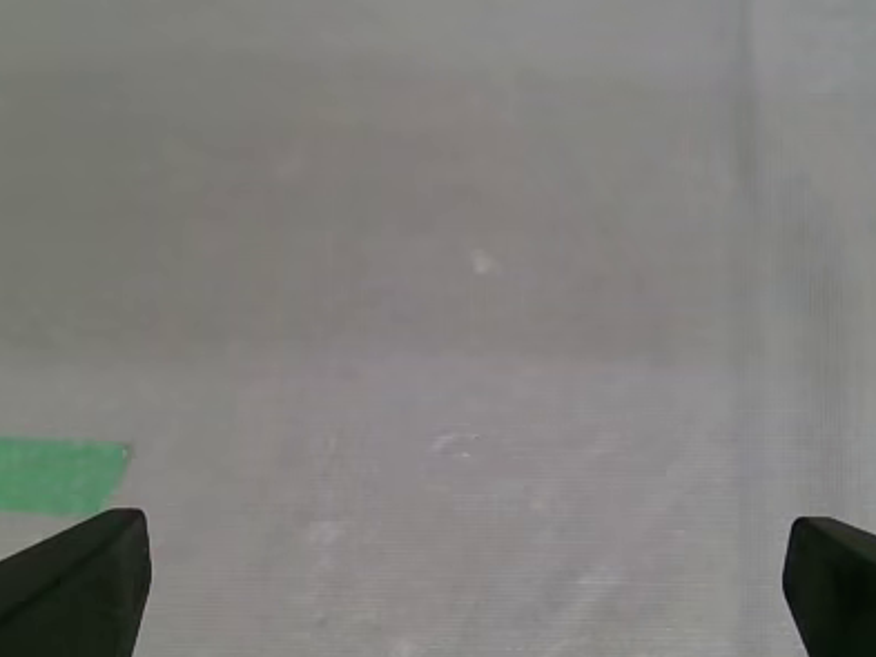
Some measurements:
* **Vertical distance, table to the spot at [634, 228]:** 0.0 inches
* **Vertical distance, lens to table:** 8.7 inches
